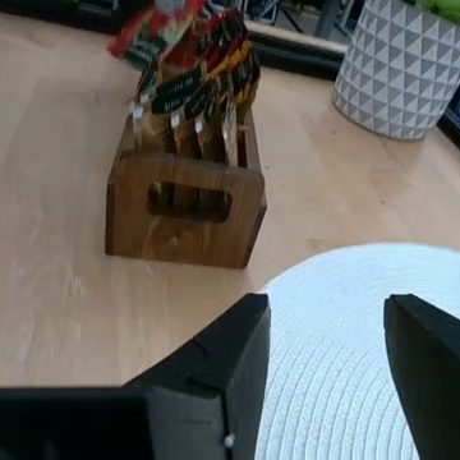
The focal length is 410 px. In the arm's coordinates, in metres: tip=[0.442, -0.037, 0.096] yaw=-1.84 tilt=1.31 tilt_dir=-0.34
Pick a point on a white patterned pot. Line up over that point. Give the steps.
White patterned pot: pixel (410, 50)
Going straight down, the gripper lands: below the image
Error right in the image ~ 0.106 m
Error up in the image ~ 0.345 m
Image right, in the arm's axes = (cos(yaw), sin(yaw)) = (cos(-1.84), sin(-1.84)) = (-0.266, -0.964)
Image up, in the arm's axes = (-sin(yaw), cos(yaw)) = (0.964, -0.266)
Move = error right * image right + error up * image up = 0.106 * (-0.266, -0.964) + 0.345 * (0.964, -0.266) = (0.304, -0.194) m
Goal = tip + move = (0.442, -0.037) + (0.304, -0.194) = (0.746, -0.231) m
Length of the move = sqrt(0.304**2 + (-0.194)**2) = 0.361 m
Lined up before the move (within 0.02 m)? 0.361 >= 0.02, so no
